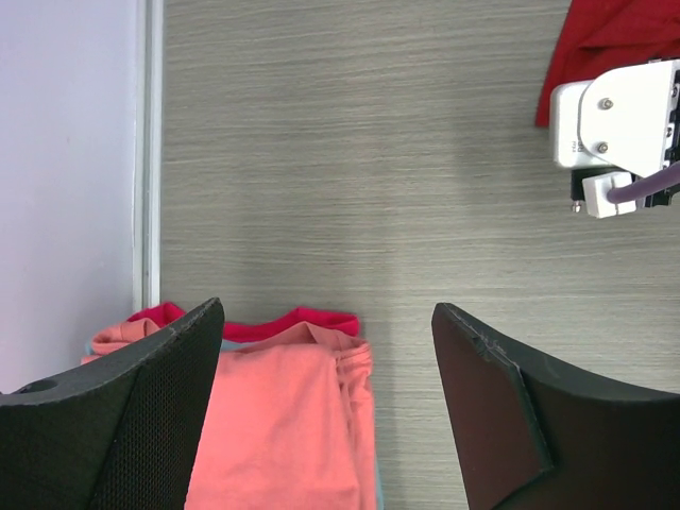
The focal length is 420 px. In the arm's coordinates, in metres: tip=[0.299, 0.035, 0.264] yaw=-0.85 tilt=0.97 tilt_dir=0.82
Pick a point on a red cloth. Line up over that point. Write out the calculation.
Red cloth: pixel (608, 34)
Where the gripper would land: (372, 297)
Gap right in the image ≈ 0.206 m
Gap up in the image ≈ 0.225 m
Image right, in the arm's axes = (cos(yaw), sin(yaw)) = (cos(-0.85), sin(-0.85)) = (0.660, -0.751)
Image up, in the arm's axes = (-sin(yaw), cos(yaw)) = (0.751, 0.660)
Move = gap right × image right + gap up × image up = 0.206 × (0.660, -0.751) + 0.225 × (0.751, 0.660) = (0.305, -0.006) m
Target = tip + move = (0.299, 0.035) + (0.305, -0.006) = (0.604, 0.029) m
Length of the move = √(0.305² + (-0.006)²) = 0.305 m
Lined up to begin with (within 0.02 m)? 0.305 ≥ 0.02, so no
